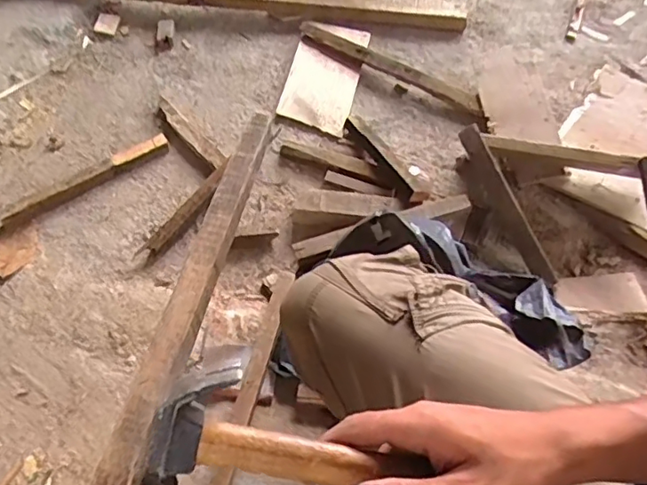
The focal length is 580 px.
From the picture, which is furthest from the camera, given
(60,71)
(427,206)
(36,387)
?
(60,71)

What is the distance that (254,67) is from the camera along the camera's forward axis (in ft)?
3.67

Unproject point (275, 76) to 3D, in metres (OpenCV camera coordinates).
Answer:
(-0.091, -0.316, 1.108)

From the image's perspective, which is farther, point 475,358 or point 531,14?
point 531,14

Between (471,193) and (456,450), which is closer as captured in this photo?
(456,450)

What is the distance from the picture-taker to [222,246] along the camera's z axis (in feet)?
1.58

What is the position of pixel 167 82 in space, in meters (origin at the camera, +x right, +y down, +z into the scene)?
(-0.295, -0.304, 1.100)

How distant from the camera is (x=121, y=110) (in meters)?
1.06

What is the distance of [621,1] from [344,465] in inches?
51.40

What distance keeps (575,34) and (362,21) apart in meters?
0.43

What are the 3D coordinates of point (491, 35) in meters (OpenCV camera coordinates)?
(0.345, -0.424, 1.190)

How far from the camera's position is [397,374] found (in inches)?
19.83

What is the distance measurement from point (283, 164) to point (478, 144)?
32.2cm

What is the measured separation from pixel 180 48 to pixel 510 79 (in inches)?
24.95

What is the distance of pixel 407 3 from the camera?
3.895 ft

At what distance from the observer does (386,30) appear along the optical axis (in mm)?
1165

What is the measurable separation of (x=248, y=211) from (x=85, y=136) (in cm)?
33.8

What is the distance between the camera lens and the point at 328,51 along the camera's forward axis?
1132 millimetres

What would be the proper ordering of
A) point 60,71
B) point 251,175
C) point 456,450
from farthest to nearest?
point 60,71 → point 251,175 → point 456,450

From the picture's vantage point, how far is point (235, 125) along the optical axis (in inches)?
40.93

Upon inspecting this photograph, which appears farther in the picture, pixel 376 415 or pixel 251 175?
pixel 251 175

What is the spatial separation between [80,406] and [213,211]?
1.376ft

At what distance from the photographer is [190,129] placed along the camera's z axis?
1.00 metres
